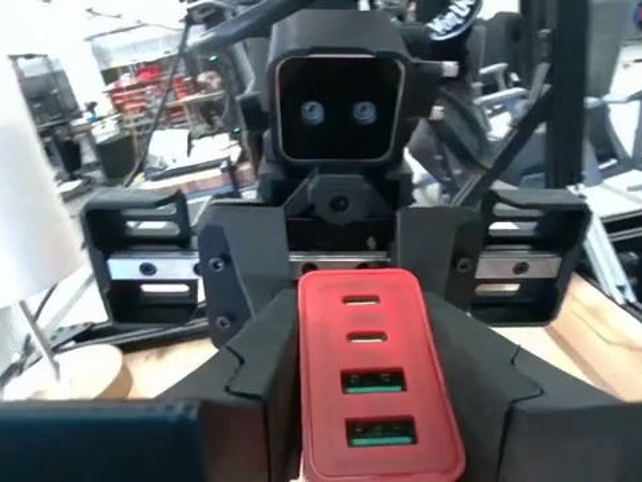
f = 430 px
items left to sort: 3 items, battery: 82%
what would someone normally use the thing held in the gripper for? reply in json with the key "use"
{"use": "charging devices over usb"}
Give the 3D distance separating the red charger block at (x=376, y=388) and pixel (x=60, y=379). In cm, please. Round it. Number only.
55
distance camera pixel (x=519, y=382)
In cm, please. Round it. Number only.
6
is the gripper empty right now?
no, it's holding something.
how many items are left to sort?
there are 3 items left to sort.
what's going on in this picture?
a gripper is holding a red usb charger above a light wooden table, with black robot hardware behind it and a cluttered workspace in the background.
